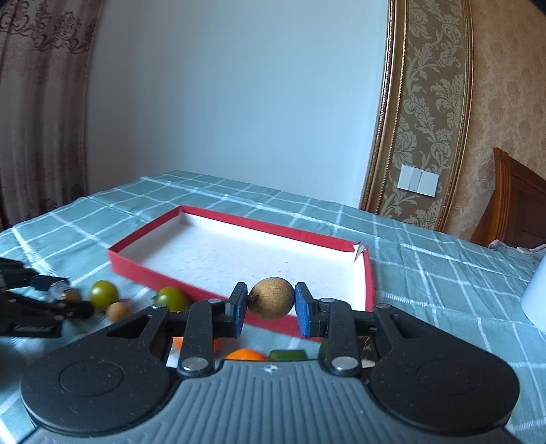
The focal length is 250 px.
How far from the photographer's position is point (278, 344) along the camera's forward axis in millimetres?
235

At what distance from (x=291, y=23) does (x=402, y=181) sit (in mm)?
722

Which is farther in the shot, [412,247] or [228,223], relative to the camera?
[412,247]

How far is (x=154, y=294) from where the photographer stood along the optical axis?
0.270 metres

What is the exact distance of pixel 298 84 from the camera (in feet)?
2.672

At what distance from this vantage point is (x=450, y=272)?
0.412 metres

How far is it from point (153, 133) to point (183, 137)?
0.470 ft

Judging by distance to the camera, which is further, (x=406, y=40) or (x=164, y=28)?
(x=164, y=28)

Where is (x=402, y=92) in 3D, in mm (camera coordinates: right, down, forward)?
(465, -474, 719)

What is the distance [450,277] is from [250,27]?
1009 millimetres

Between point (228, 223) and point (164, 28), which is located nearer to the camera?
point (228, 223)

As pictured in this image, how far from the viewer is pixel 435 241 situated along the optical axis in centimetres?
55.2

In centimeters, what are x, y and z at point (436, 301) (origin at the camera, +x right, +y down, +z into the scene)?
(25.7, 11.4, 32.3)

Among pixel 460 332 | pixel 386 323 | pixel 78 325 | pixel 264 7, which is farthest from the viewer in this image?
pixel 264 7

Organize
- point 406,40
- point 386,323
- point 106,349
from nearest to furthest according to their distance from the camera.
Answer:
point 106,349 → point 386,323 → point 406,40

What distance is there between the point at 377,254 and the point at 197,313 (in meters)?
0.429

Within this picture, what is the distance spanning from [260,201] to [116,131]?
799 mm

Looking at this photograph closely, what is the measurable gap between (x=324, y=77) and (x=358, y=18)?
0.301 m

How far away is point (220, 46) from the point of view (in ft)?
2.567

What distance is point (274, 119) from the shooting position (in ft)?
2.864

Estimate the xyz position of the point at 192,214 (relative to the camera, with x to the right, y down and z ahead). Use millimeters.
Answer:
(-137, -23, 438)

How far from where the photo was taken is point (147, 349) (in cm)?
5.8

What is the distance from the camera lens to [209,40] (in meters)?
0.773
